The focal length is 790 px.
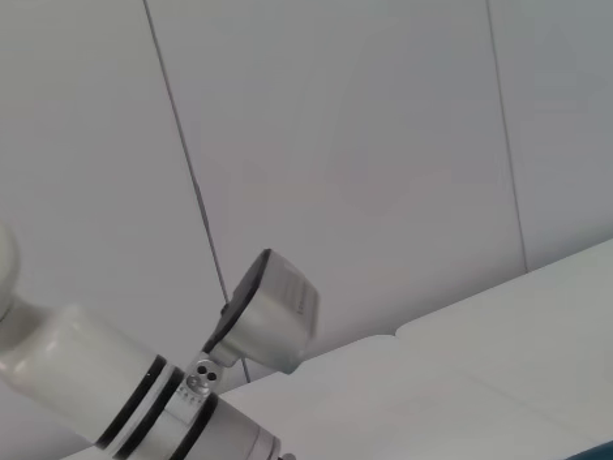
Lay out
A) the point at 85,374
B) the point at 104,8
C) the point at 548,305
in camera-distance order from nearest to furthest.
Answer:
the point at 85,374 → the point at 104,8 → the point at 548,305

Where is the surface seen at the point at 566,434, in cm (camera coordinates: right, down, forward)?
(21.4, 16.9, 65.6)

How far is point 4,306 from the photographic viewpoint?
16.42 inches

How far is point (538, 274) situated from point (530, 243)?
0.159 ft

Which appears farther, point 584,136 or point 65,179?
point 584,136

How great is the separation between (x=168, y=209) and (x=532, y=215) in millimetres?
482

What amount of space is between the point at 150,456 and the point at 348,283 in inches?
20.54

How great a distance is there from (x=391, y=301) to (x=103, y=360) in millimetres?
573

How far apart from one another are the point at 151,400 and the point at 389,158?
54.6 centimetres

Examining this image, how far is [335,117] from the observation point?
87.0 cm

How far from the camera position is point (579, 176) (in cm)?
104.2

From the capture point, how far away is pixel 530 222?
102.5 cm

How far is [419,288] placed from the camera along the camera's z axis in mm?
972

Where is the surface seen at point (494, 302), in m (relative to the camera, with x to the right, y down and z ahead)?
(0.224, 0.087, 0.944)

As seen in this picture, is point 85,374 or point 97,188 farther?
point 97,188

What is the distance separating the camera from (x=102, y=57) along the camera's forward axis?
75.3 centimetres

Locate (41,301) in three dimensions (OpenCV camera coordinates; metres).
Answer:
(-0.263, 0.071, 0.781)

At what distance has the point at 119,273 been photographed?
806 mm

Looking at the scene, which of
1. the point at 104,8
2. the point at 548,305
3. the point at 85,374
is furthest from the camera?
the point at 548,305

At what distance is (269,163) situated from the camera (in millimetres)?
848

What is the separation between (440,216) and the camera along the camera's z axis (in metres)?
0.961

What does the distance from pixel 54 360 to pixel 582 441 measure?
0.432 metres

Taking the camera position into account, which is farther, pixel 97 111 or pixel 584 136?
pixel 584 136
